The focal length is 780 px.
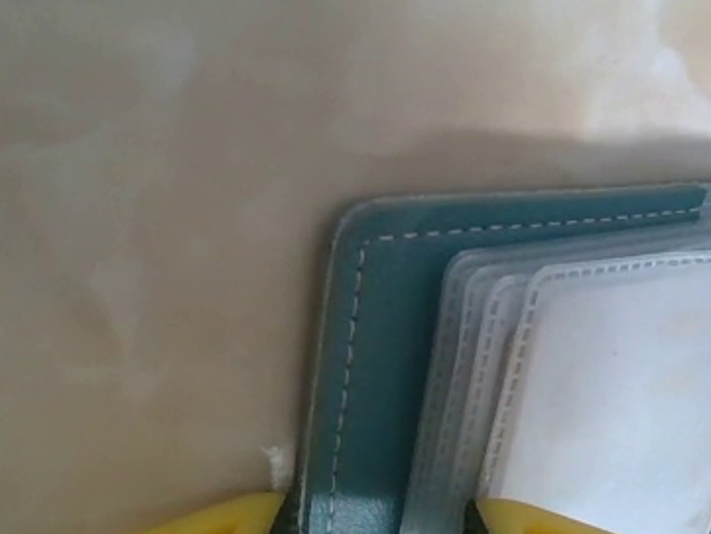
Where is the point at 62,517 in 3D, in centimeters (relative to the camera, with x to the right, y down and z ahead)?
(-3.0, 2.6, 8.1)

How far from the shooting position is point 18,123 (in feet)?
0.211

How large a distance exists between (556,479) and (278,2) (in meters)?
0.066

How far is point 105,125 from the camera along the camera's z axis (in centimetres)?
6.8

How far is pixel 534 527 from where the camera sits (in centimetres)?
8.1

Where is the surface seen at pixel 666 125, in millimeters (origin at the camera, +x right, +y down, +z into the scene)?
(42, -19, 103)

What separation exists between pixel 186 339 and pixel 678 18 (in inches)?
2.85

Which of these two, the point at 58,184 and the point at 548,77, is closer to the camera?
the point at 58,184

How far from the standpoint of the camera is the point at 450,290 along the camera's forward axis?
8.6cm

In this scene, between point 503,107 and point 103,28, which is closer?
point 103,28

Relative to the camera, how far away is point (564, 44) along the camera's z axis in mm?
89

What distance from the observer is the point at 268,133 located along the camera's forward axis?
0.076 meters

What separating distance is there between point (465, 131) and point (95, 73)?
0.041 m

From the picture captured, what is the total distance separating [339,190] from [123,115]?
2.4 centimetres

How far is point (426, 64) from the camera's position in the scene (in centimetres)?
8.1

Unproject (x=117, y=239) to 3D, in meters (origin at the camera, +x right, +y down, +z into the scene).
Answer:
(-0.022, -0.003, 0.072)

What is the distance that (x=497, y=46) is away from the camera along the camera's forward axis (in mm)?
85

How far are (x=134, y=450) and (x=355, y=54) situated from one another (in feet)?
0.154

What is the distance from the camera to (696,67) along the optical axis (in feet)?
0.334

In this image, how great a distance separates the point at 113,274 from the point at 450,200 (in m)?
0.037
